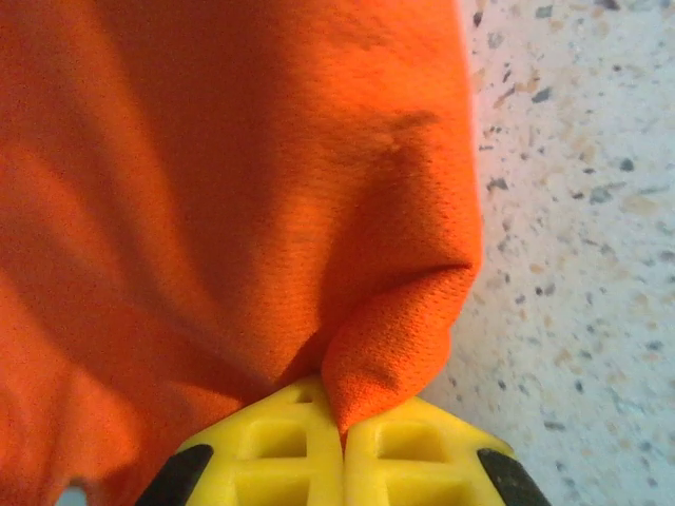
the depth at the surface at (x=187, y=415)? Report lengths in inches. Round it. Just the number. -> 5
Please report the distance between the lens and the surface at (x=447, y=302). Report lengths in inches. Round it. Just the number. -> 3
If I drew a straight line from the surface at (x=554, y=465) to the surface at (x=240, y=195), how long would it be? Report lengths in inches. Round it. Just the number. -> 4
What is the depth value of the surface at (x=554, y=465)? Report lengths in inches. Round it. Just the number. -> 4
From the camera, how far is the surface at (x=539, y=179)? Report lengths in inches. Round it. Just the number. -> 3
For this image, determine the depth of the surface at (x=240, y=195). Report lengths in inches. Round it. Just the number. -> 3
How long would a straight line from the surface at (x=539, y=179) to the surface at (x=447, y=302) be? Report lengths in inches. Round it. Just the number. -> 1
